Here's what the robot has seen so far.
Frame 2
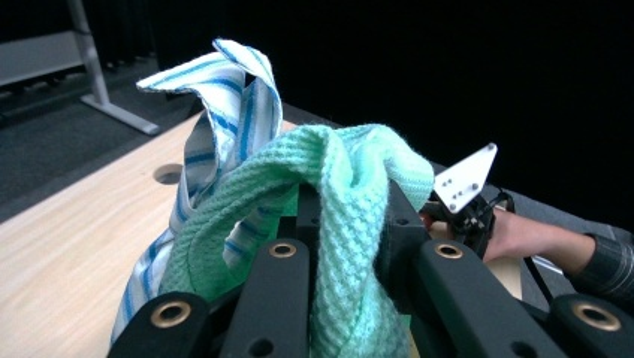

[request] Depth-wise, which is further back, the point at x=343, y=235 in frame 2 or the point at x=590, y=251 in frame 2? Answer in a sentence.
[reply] Of the point at x=343, y=235 in frame 2 and the point at x=590, y=251 in frame 2, the more distant from the viewpoint is the point at x=590, y=251 in frame 2.
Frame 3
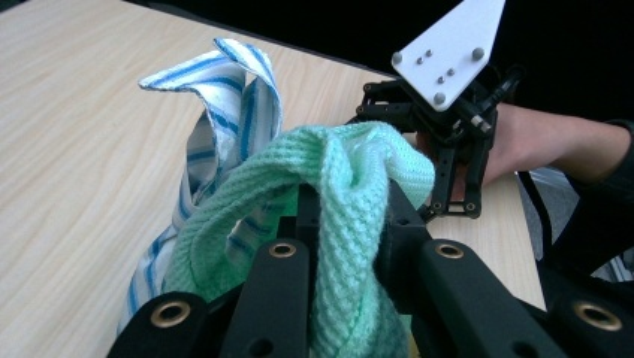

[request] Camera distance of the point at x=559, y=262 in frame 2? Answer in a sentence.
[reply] The camera depth at the point at x=559, y=262 in frame 2 is 0.421 metres.
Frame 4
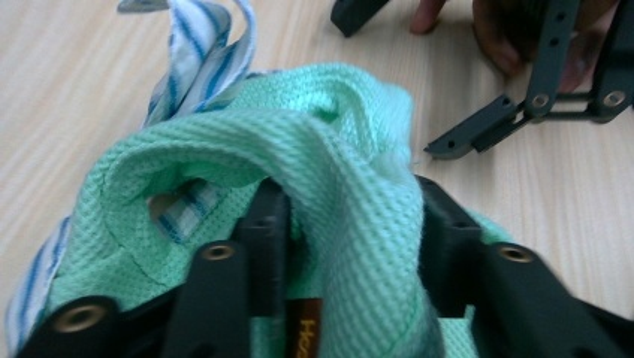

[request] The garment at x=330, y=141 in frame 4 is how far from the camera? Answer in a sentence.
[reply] By my estimate, the garment at x=330, y=141 in frame 4 is 0.081 metres from the camera.
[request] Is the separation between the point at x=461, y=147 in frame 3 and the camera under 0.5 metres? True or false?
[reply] true
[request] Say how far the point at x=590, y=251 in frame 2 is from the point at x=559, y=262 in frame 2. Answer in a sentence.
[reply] The point at x=590, y=251 in frame 2 and the point at x=559, y=262 in frame 2 sit about 0.037 metres from each other.
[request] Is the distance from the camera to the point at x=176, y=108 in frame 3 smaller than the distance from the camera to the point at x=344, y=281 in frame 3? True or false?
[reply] false
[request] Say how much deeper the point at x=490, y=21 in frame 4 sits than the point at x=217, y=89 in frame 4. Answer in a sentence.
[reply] From the camera, the point at x=490, y=21 in frame 4 is more distant than the point at x=217, y=89 in frame 4 by 0.092 metres.
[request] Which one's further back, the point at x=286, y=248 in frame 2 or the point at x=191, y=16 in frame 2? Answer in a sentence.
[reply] In terms of distance to the camera, between the point at x=286, y=248 in frame 2 and the point at x=191, y=16 in frame 2 the larger belongs to the point at x=191, y=16 in frame 2.
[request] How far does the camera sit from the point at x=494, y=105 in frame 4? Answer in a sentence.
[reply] From the lens, the point at x=494, y=105 in frame 4 is about 0.135 metres away.
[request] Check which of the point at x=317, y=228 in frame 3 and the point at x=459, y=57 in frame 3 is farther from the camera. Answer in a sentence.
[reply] Of the point at x=317, y=228 in frame 3 and the point at x=459, y=57 in frame 3, the one sitting further away is the point at x=459, y=57 in frame 3.
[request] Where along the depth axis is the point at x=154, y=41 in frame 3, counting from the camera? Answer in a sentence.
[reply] The point at x=154, y=41 in frame 3 has a depth from the camera of 0.385 metres.
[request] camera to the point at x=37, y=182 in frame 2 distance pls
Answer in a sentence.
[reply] The estimated depth of the point at x=37, y=182 in frame 2 from the camera is 1.369 metres.
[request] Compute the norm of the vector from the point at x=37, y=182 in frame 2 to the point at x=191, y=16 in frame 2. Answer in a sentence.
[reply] Between the point at x=37, y=182 in frame 2 and the point at x=191, y=16 in frame 2, the distance is 0.962 metres.
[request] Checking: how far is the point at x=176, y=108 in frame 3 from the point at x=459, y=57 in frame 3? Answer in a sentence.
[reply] The point at x=176, y=108 in frame 3 and the point at x=459, y=57 in frame 3 are 0.257 metres apart.
